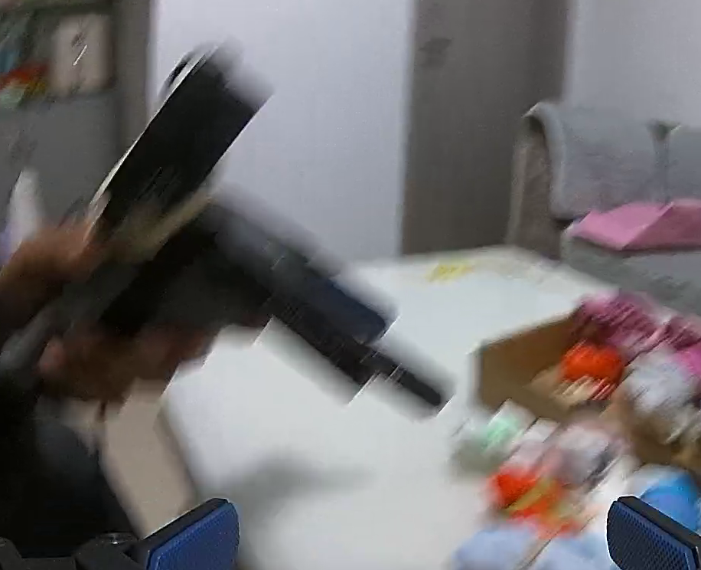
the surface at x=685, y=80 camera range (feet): 5.8
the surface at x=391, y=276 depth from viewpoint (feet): 2.8
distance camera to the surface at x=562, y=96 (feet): 7.2
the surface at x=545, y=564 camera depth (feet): 0.8
